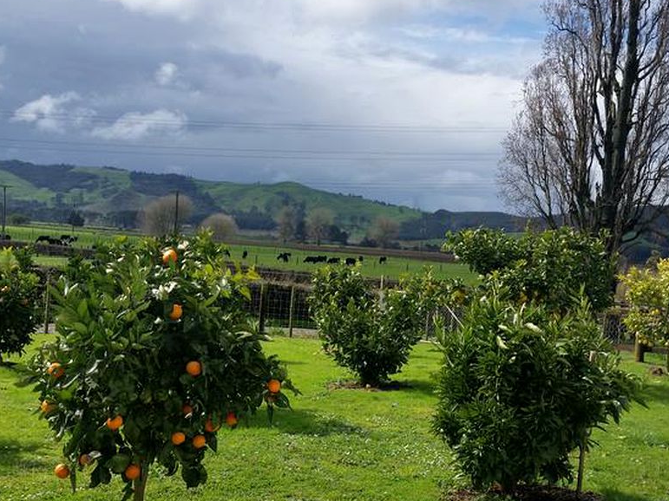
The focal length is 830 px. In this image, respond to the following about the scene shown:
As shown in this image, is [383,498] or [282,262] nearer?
[383,498]

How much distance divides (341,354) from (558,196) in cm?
1732

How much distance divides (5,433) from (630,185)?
79.3 ft

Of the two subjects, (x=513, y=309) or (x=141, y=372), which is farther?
(x=513, y=309)

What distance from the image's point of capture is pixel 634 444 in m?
11.3

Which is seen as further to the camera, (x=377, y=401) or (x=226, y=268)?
(x=377, y=401)

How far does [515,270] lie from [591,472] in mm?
7688

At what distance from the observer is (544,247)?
17.1m

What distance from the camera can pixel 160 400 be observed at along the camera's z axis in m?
5.23

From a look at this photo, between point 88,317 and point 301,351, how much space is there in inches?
653

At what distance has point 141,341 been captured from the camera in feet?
17.0

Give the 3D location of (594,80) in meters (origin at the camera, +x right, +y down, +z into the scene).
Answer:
(8.92, -5.85, 28.98)

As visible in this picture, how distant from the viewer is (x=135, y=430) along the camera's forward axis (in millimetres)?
5190

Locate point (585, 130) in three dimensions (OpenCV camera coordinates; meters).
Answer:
(8.72, -4.18, 29.38)

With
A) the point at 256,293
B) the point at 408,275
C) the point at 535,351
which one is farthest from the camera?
the point at 256,293

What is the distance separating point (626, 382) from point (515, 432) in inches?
43.3

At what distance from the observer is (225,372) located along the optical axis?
5.54m

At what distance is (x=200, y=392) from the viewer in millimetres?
5316

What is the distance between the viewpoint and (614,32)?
28.6 metres

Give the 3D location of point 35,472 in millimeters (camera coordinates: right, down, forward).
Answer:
(-3167, 2355, 8664)

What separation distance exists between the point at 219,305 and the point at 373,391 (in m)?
10.2

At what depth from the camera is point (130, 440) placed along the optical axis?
5265 mm

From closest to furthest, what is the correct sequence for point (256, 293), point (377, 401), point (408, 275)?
point (377, 401) → point (408, 275) → point (256, 293)
